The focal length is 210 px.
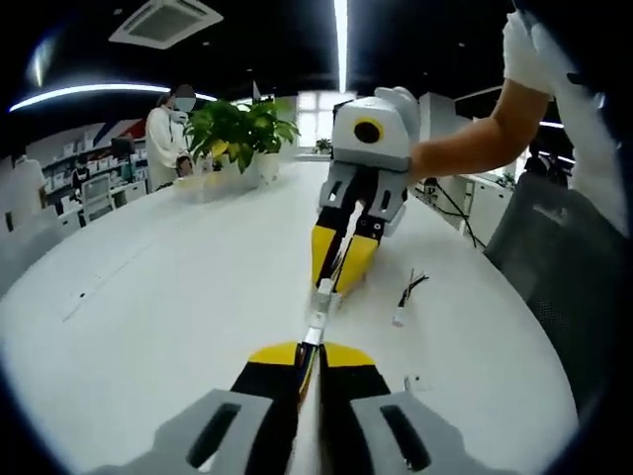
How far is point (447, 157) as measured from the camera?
239mm

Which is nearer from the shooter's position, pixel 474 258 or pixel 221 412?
pixel 221 412

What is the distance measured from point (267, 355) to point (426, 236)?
0.336 m

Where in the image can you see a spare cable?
(405, 292)

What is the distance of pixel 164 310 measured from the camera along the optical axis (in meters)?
0.162

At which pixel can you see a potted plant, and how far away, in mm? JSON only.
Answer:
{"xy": [231, 129], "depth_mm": 512}

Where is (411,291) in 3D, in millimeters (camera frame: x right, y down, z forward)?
(103, 48, 200)

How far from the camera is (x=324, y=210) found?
18.8cm

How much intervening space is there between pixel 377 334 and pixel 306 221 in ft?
0.859

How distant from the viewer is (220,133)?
502mm

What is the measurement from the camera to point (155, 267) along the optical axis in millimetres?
226

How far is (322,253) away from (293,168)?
112.9cm

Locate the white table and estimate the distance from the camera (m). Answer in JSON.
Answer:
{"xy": [149, 296], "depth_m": 0.176}

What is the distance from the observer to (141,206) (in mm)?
559

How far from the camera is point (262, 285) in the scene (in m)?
0.210

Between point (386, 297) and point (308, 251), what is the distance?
12.2 cm

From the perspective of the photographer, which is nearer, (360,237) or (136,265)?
(360,237)

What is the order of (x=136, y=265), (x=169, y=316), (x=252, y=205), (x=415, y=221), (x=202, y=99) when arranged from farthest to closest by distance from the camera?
(x=202, y=99) > (x=252, y=205) > (x=415, y=221) > (x=136, y=265) > (x=169, y=316)

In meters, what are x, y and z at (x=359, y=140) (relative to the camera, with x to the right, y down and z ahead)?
(0.041, -0.097, 0.171)

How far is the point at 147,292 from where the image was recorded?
0.594 feet
